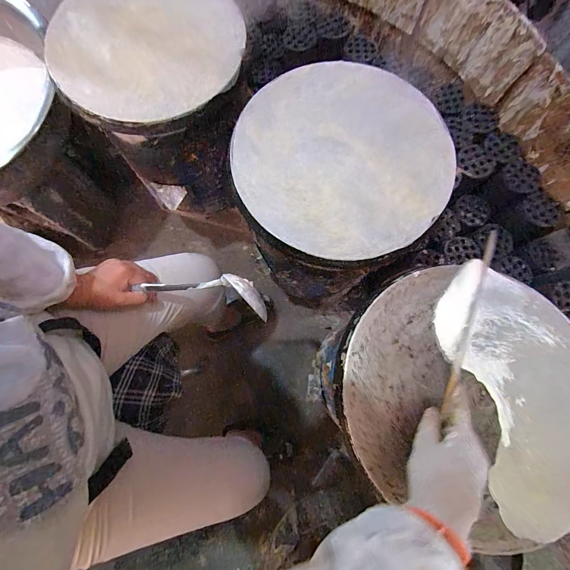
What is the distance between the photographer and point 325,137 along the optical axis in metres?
0.523

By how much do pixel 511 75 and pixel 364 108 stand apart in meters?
0.611

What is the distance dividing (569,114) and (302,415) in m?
1.128

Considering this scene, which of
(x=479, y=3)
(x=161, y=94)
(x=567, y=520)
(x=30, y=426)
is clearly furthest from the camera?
(x=479, y=3)

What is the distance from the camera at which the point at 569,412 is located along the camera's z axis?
42.4cm

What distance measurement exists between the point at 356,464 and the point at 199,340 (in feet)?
2.150

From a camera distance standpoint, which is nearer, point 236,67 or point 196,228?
point 236,67

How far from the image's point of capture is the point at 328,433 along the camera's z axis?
1.030 m

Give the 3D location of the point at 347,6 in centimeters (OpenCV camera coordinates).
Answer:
(21.2, -94.0, 101.9)

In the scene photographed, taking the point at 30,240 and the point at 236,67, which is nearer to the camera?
the point at 30,240

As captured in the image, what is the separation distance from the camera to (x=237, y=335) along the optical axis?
1059 mm

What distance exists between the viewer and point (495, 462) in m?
0.409

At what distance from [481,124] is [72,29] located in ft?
3.449

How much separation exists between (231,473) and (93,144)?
36.53 inches

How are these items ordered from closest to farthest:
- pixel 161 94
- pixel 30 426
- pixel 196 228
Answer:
pixel 30 426
pixel 161 94
pixel 196 228

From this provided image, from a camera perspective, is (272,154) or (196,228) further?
(196,228)

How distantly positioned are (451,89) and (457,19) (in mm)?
183

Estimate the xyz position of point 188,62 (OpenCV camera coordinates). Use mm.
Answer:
(-188, -432, 588)

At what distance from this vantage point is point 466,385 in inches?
16.98

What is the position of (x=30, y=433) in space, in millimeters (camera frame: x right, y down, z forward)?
(-227, 133, 270)

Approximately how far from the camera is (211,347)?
1.038m

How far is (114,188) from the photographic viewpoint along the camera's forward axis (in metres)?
1.022

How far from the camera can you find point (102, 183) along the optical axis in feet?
3.245
